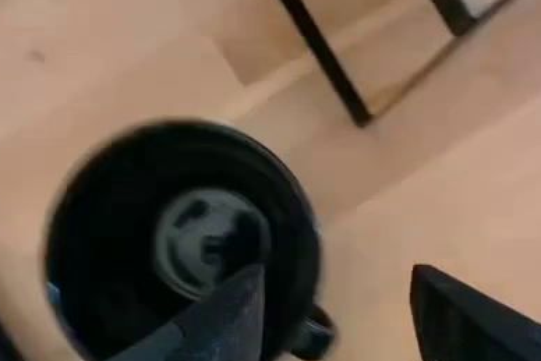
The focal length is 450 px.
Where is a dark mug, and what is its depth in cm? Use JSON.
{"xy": [183, 209], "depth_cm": 23.8}
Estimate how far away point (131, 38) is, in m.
0.254
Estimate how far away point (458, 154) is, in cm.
26.5
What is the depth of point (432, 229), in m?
0.264
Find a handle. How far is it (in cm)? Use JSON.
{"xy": [315, 335], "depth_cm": 25.2}
